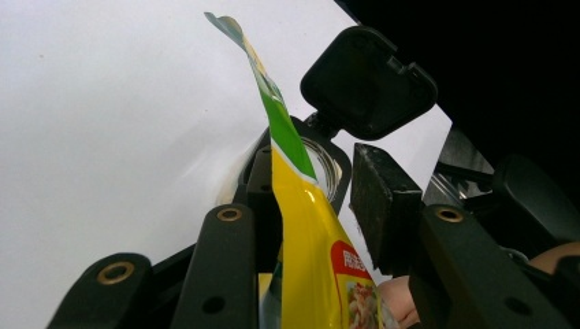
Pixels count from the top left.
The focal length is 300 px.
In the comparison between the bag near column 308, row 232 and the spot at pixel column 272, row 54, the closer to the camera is the bag near column 308, row 232.
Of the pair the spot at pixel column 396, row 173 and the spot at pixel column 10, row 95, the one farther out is the spot at pixel column 10, row 95.
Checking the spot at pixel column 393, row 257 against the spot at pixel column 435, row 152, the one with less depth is the spot at pixel column 393, row 257.
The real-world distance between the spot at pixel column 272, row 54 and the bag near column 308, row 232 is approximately 0.297m.
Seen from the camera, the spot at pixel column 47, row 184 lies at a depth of 0.209m.
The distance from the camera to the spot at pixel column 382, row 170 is 0.090m.
